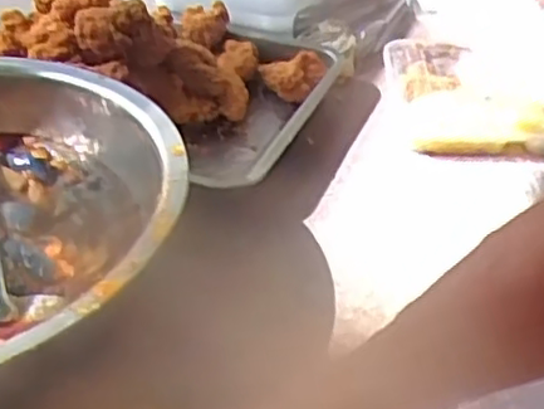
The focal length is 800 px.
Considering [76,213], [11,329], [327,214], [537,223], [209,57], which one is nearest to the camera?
[537,223]

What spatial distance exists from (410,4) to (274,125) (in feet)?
1.094

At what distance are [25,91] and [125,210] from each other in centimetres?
15.6

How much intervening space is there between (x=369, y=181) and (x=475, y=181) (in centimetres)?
10.4

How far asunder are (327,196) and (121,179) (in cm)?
19.7

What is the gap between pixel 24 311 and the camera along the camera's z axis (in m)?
0.588

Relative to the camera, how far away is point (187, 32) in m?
0.887

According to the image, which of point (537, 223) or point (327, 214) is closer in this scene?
point (537, 223)

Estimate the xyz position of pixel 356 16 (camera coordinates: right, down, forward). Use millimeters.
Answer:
(109, -243, 1036)

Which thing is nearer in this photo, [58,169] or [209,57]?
[58,169]

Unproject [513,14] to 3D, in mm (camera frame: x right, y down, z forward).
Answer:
(310, -244, 1020)

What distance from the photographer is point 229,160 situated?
805 millimetres

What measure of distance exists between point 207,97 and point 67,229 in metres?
0.252

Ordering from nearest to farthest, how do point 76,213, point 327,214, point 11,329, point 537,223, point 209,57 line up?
point 537,223
point 11,329
point 76,213
point 327,214
point 209,57

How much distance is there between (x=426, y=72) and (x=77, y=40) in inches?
14.48

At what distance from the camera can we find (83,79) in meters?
0.721

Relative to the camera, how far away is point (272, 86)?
0.901 metres

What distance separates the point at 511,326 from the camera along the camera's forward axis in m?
0.345

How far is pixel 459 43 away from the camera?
0.938m

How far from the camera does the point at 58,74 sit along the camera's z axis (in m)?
0.727

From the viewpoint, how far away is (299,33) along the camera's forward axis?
1012mm

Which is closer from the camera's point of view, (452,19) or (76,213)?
(76,213)

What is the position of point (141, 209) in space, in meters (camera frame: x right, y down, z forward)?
(-0.110, 0.004, 0.680)
